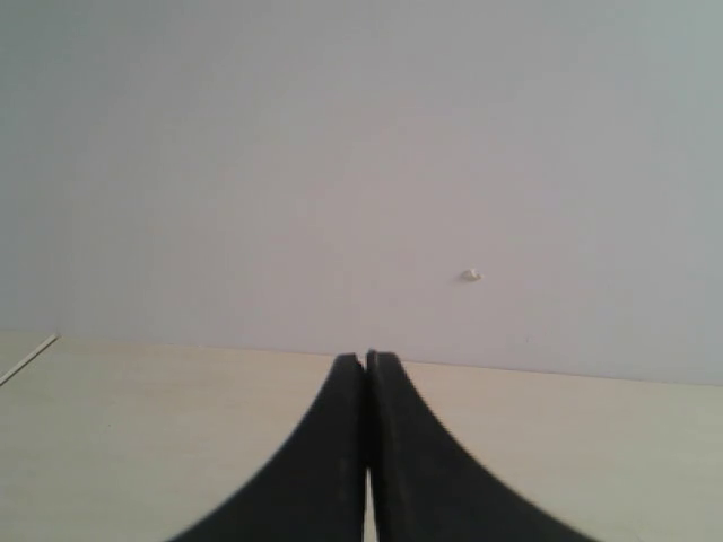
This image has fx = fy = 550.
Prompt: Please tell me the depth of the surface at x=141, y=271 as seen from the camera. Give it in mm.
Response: Around 701 mm.

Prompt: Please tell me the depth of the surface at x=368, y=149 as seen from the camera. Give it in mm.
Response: Around 622 mm.

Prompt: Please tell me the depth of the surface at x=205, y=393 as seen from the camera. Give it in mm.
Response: Around 634 mm.

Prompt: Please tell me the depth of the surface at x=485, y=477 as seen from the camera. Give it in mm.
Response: Around 73 mm.

